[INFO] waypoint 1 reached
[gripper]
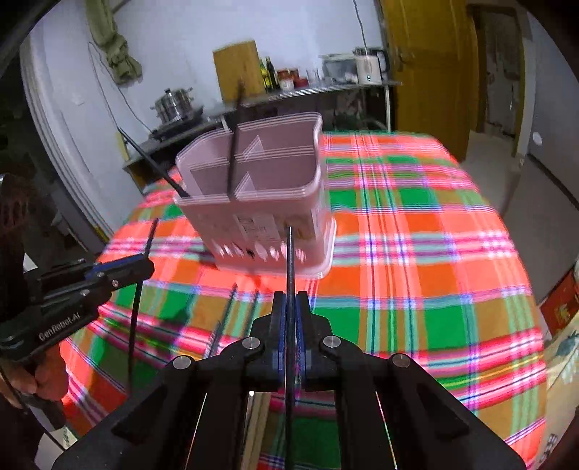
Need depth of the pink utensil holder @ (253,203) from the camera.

Approx. 6.9 inches.

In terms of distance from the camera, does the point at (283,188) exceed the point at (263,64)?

No.

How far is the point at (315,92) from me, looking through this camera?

Approx. 40.8 inches.

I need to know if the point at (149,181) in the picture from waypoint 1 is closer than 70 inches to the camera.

Yes.

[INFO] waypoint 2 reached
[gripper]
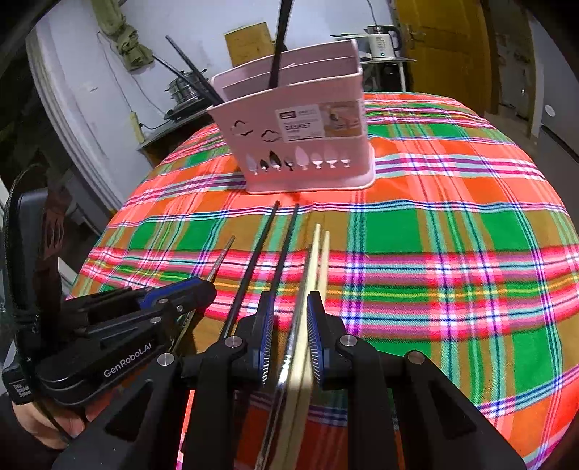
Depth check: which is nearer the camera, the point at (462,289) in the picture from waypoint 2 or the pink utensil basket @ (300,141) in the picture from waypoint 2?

The point at (462,289) in the picture from waypoint 2.

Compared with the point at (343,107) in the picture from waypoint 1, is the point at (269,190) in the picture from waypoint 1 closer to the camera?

Yes.

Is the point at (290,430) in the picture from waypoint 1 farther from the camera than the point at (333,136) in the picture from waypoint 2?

No.

